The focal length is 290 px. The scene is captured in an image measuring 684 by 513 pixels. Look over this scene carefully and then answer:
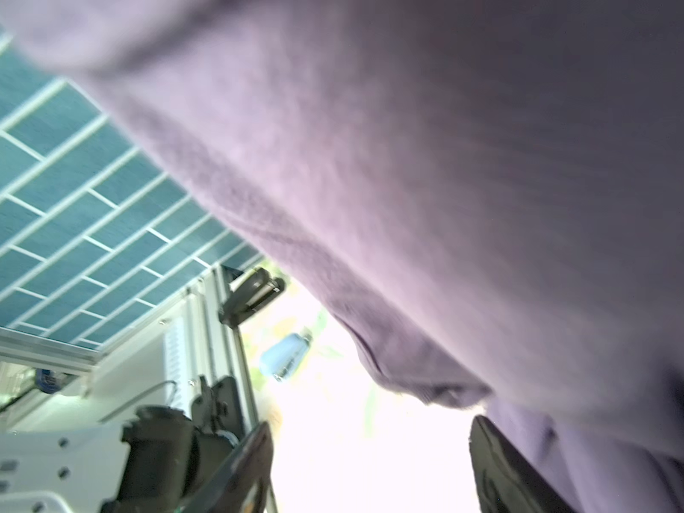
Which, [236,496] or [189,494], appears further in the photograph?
[189,494]

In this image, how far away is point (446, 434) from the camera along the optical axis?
0.28m

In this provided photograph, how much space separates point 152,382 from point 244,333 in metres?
0.17

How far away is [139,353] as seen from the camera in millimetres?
533

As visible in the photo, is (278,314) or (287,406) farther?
(278,314)

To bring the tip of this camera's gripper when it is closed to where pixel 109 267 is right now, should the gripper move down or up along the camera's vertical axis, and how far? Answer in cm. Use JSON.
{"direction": "up", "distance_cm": 3.6}

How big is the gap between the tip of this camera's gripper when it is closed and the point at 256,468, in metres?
0.03

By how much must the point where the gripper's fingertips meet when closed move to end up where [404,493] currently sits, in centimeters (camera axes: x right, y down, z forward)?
(5.4, 16.2, 17.7)

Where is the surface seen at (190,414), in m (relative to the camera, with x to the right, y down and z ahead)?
(-0.201, 0.200, 0.403)

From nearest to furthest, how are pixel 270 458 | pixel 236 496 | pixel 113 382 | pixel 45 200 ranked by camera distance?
1. pixel 236 496
2. pixel 270 458
3. pixel 45 200
4. pixel 113 382

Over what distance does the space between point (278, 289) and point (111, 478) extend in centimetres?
26.8

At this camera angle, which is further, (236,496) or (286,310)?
(286,310)

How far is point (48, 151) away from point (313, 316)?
35.7 centimetres

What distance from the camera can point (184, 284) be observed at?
55.5 centimetres

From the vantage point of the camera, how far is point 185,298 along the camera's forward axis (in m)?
0.55

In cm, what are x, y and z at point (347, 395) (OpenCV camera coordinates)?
(0.8, 15.5, 33.9)

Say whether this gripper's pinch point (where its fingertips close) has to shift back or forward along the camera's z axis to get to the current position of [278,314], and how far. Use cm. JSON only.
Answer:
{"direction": "forward", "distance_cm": 35.2}

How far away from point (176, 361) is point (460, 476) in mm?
435

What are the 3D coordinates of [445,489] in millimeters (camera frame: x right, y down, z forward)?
(97, 204, 256)

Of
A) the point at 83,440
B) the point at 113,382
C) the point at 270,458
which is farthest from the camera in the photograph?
the point at 113,382

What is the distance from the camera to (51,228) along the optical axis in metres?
0.42

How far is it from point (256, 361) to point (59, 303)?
33.3 centimetres

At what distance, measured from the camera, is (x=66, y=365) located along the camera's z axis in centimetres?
53.3

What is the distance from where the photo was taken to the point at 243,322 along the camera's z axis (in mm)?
464

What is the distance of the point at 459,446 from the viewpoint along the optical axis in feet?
0.87

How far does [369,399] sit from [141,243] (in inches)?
16.17

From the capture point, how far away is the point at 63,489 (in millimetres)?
199
